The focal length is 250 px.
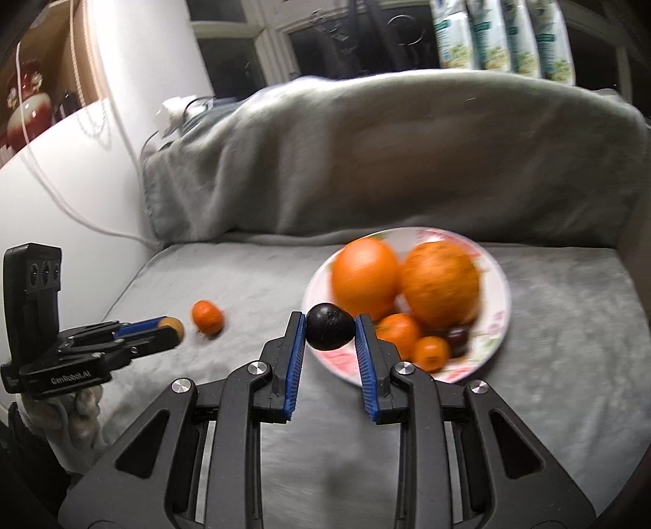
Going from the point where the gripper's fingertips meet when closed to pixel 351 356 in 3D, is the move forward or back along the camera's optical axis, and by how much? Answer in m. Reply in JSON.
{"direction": "forward", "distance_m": 0.053}

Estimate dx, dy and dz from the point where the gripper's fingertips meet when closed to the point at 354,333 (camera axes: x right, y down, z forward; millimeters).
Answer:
(13, 5, 1)

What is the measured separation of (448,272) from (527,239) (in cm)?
18.0

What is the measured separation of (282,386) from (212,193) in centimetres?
34.9

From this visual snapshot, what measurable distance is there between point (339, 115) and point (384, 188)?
0.094m

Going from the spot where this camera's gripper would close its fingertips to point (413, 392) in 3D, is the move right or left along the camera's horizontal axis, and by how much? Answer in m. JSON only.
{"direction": "right", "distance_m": 0.026}

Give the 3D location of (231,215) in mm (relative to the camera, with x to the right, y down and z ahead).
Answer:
(-150, -65, 369)

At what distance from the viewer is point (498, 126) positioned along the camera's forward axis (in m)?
0.177

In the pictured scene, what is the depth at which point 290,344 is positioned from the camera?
9.3 centimetres

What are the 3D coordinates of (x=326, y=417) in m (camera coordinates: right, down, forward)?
(-0.001, 0.122, 0.162)

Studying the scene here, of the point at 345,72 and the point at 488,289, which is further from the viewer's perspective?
the point at 345,72

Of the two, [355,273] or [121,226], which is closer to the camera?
[355,273]

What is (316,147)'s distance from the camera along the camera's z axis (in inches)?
10.07

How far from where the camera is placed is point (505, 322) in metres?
0.149

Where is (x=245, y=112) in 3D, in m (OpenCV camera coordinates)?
(-0.105, -0.185, 0.271)

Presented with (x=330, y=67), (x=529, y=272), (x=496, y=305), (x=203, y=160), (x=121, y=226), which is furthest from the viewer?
(x=330, y=67)

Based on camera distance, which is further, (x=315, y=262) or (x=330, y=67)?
(x=330, y=67)

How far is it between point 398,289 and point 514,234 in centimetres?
18.0

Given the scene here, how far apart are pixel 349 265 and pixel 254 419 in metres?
0.151

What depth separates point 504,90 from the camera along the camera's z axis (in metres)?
0.151

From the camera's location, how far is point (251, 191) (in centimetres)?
33.2

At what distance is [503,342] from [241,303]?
282 mm

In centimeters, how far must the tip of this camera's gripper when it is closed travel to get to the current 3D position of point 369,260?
8.1

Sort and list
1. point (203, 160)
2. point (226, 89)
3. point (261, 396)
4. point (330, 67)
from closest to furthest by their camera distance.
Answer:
point (261, 396) < point (203, 160) < point (226, 89) < point (330, 67)

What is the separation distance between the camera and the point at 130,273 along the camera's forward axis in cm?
41.9

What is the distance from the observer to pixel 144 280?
15.80 inches

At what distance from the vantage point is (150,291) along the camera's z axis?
0.364m
